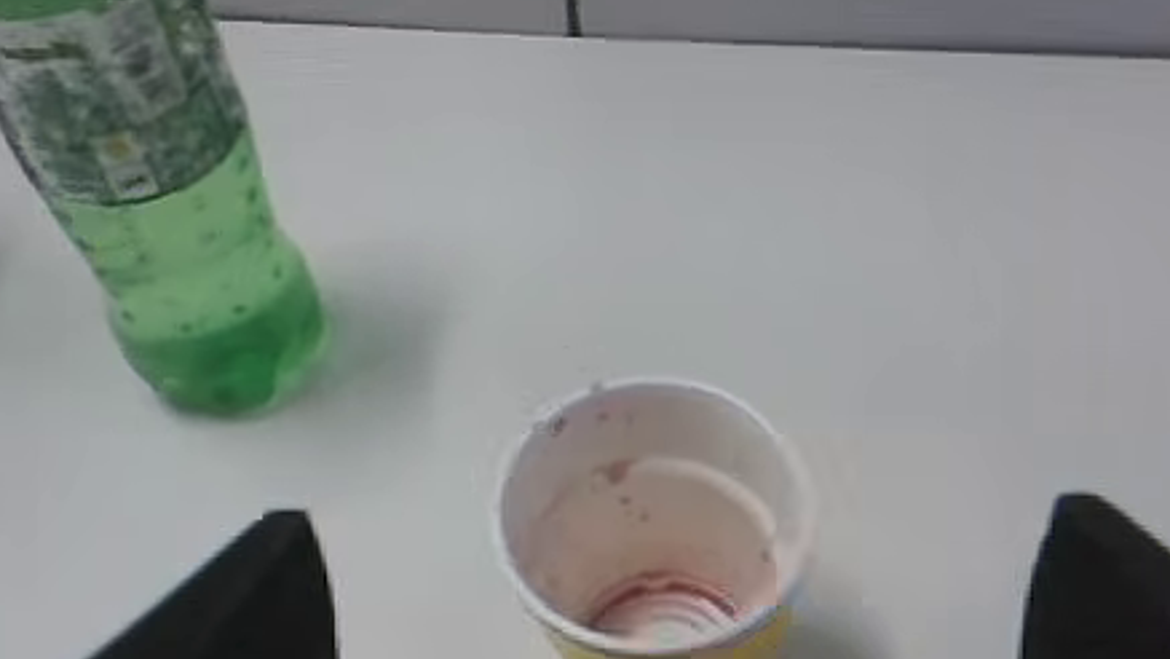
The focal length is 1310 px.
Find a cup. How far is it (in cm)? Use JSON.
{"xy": [651, 510], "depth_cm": 33.7}
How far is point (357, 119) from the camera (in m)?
0.498
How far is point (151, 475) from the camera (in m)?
0.397
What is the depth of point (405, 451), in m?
0.401
